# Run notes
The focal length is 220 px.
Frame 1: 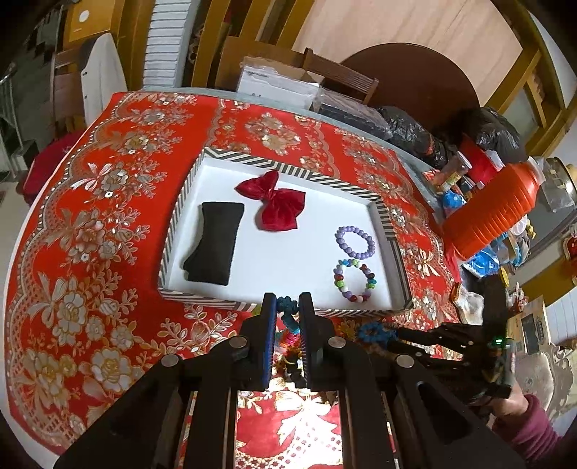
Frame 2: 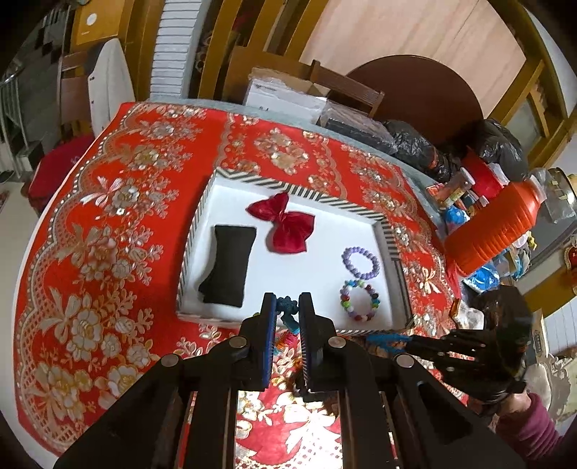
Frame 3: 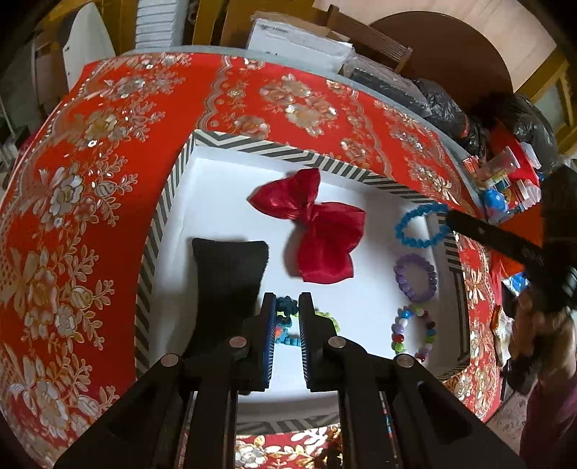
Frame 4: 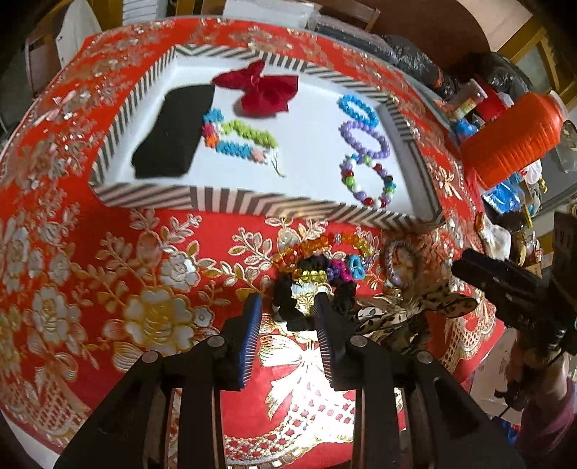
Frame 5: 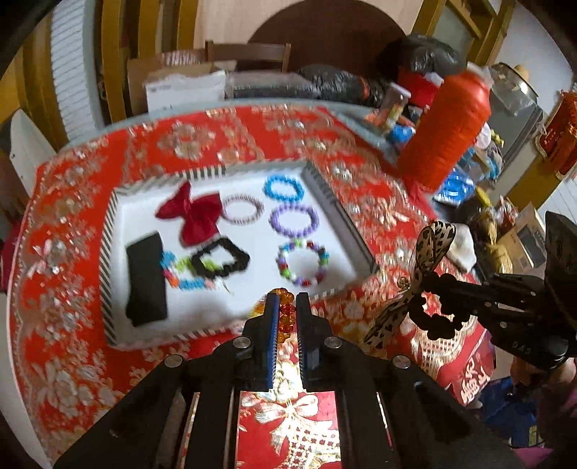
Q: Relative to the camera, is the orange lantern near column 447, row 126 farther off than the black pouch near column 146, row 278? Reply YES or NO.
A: YES.
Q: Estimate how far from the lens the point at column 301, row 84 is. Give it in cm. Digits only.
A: 65.5
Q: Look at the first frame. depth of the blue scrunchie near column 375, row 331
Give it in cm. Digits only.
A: 26.4
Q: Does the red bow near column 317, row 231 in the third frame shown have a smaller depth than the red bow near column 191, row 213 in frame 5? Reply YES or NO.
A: YES.
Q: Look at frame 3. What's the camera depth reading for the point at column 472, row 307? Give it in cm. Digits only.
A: 26.6
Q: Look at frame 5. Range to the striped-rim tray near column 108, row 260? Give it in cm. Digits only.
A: 20.6
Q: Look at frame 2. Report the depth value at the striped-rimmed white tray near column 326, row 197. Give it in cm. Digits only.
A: 37.3
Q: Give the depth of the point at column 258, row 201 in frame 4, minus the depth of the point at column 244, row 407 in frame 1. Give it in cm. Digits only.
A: -3.1
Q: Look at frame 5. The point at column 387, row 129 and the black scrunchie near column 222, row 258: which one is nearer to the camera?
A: black scrunchie near column 222, row 258
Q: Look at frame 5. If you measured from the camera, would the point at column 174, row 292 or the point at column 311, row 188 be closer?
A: point at column 174, row 292
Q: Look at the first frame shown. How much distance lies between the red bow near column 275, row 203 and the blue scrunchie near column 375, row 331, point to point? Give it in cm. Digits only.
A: 22.4
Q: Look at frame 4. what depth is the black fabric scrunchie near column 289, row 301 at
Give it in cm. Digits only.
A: 13.8
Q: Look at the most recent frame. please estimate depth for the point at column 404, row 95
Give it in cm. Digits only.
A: 47.8
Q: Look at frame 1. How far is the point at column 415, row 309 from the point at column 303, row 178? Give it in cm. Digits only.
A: 29.8
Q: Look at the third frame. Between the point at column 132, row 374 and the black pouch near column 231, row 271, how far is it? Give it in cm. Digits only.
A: 11.5
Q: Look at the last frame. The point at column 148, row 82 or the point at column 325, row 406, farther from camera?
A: point at column 148, row 82
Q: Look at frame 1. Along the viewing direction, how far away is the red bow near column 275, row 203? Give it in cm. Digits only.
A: 31.0
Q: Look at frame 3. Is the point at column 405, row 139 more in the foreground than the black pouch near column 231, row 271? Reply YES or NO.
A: NO.
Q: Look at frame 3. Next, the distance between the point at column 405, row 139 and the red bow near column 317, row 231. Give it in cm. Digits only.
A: 35.3
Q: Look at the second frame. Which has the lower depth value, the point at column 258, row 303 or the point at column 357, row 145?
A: point at column 258, row 303
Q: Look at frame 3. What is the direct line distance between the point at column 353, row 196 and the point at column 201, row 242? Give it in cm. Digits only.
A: 17.4
